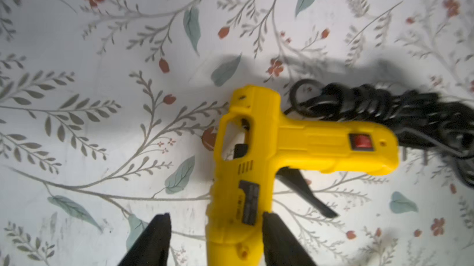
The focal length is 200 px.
Relative to the jaws, the side-to-side position of the yellow hot melt glue gun @ (249, 150) is 2.2 cm to the right.
Looking through the wrist camera, the vertical separation between the gripper's forward line and the yellow hot melt glue gun @ (249, 150) is 1.4 cm up.
Measured along the approach axis, the fingertips are short of the yellow hot melt glue gun @ (249, 150) by 3.5 cm.
